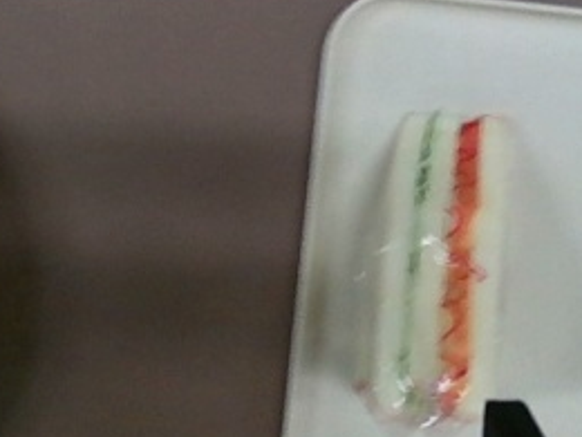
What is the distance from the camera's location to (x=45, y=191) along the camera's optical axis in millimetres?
456

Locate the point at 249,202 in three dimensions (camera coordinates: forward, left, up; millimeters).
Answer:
(442, 20, 9)

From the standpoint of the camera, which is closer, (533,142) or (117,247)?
(533,142)

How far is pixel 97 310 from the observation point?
467 millimetres

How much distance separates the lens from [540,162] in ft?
1.36

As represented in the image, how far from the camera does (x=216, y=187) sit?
44.2 centimetres

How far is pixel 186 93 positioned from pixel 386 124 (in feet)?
0.33

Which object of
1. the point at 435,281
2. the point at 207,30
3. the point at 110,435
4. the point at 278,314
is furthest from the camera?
the point at 110,435

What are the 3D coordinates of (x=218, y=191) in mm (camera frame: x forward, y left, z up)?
(443, 36, 14)

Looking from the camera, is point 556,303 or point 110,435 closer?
point 556,303

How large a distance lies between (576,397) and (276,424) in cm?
15.4

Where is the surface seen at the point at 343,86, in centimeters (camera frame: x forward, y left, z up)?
(41.9, -2.6, 6.5)

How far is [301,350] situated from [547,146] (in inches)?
6.34

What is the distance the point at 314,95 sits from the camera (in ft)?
1.39

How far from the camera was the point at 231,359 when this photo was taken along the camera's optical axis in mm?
464

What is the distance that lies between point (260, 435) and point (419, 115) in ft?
0.62

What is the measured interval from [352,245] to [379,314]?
4.3 centimetres

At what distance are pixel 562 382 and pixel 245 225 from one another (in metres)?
0.18

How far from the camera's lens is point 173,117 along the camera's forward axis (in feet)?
1.43

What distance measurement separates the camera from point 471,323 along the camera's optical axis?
15.25 inches

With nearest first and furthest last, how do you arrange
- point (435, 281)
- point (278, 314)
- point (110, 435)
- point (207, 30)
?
point (435, 281), point (207, 30), point (278, 314), point (110, 435)

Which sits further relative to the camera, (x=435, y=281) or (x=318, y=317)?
(x=318, y=317)

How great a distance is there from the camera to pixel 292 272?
44.7 cm
